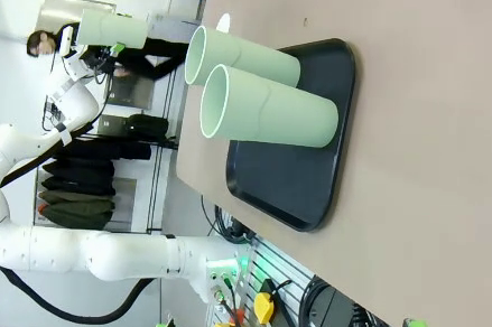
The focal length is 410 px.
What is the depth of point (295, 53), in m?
0.602
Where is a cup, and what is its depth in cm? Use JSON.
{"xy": [247, 105], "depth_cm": 43.2}
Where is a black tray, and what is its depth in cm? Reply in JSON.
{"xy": [286, 180], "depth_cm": 61.2}
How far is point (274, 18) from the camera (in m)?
0.684
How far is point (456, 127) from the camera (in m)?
0.353
